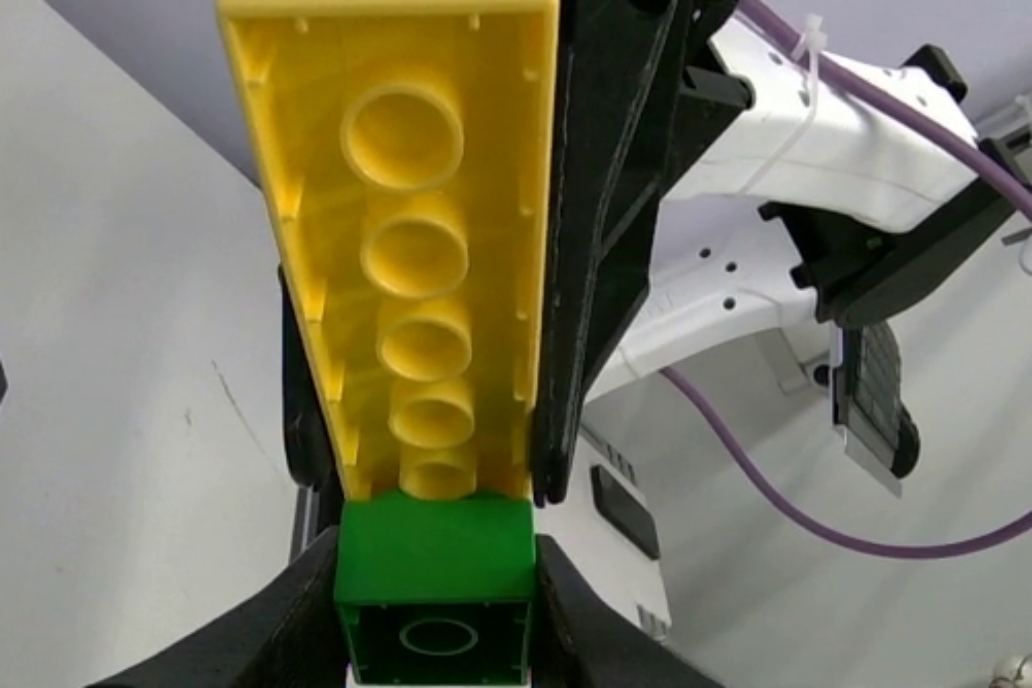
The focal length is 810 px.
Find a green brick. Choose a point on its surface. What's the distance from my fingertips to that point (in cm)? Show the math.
Where the fingertips would meet: pixel (441, 546), depth ≈ 14.9 cm
Green brick: pixel (437, 573), depth ≈ 12.3 cm
Ahead = object depth − fingertip depth = 12.3 − 14.9 = -2.6 cm
Right of the fingertips ≈ 0.0 cm
Down from the fingertips ≈ 0.1 cm
Total distance = √(ahead² + right² + down²) = √((-2.6)² + 0.0² + 0.1²) = 2.6 cm
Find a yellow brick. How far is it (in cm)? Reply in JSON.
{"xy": [396, 75], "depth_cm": 7.8}
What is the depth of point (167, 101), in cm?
63.5
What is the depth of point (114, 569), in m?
0.406
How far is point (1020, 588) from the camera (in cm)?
154.0
